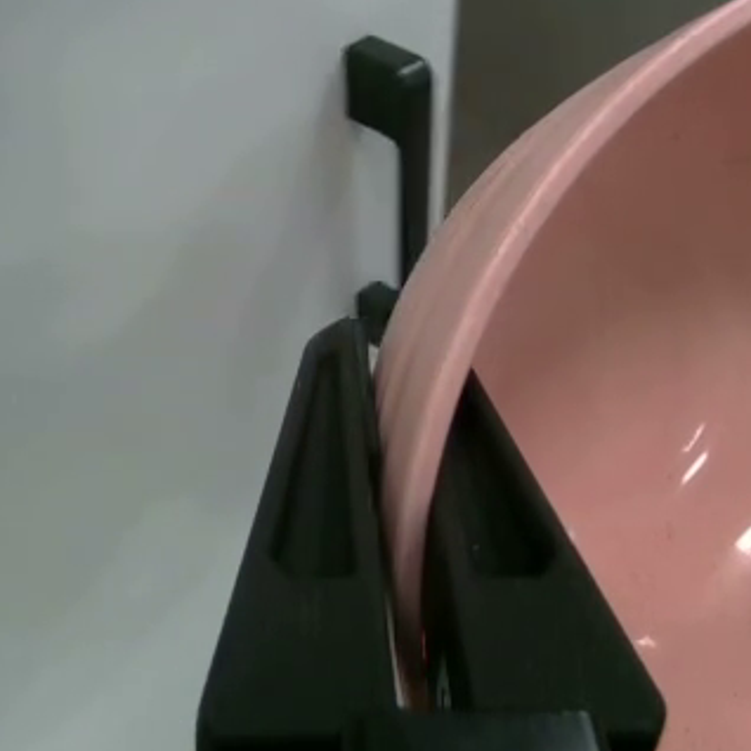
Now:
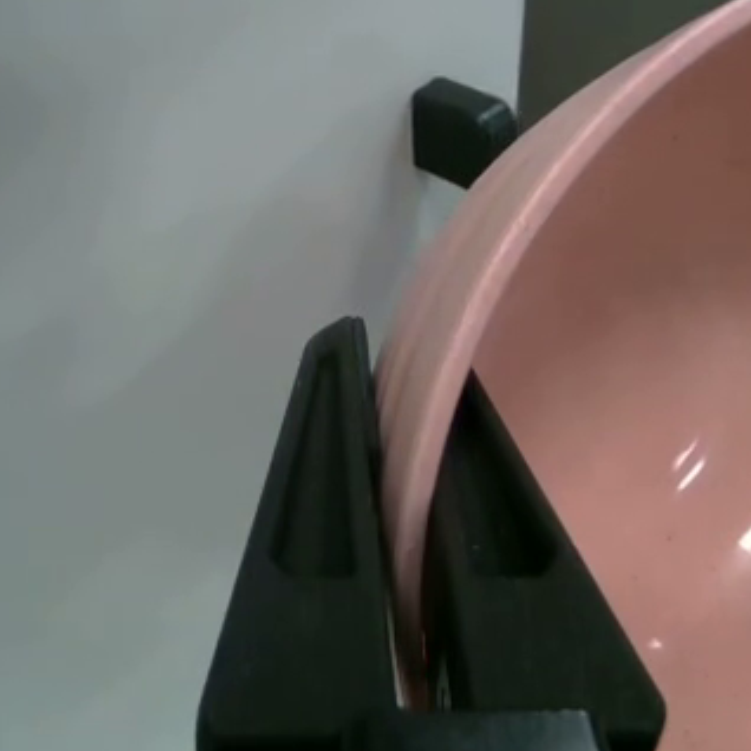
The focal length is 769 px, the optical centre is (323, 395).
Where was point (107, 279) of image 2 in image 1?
[48, 190]
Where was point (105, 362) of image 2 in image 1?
[45, 265]
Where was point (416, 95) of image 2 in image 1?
[349, 52]
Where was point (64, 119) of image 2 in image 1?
[9, 41]
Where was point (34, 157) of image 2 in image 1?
out of view
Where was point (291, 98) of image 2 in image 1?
[223, 43]
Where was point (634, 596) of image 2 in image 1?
hidden
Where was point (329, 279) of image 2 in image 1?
[263, 216]
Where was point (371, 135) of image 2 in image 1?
[303, 85]
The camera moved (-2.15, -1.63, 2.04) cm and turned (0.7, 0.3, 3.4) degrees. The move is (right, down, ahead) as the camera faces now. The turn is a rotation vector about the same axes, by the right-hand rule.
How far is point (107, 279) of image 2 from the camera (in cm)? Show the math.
Match in image 1: (48, 190)
Lens distortion: small
Without the rotation = (48, 190) rotated by (-0.7, -0.3, -3.4) degrees = (33, 216)
Disparity in x = 33 − 107 = -74 px
Pixels from centre = 33 − 323 = -290 px
Depth = (focal length × move right − pixels from centre × move ahead) / disparity = (769 × (-2.15) − (-290) × 2.04) / (-74) = (-1653.35 − (-591.6)) / (-74) = -1061.75 / (-74) = 14.3 cm
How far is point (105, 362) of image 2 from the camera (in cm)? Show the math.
Match in image 1: (45, 265)
Lens distortion: small
Without the rotation = (45, 265) rotated by (-0.7, -0.3, -3.4) degrees = (34, 291)
Disparity in x = 34 − 105 = -71 px
Pixels from centre = 34 − 323 = -289 px
Depth = (focal length × move right − pixels from centre × move ahead) / disparity = (769 × (-2.15) − (-289) × 2.04) / (-71) = (-1653.35 − (-589.56)) / (-71) = -1063.79 / (-71) = 15.0 cm
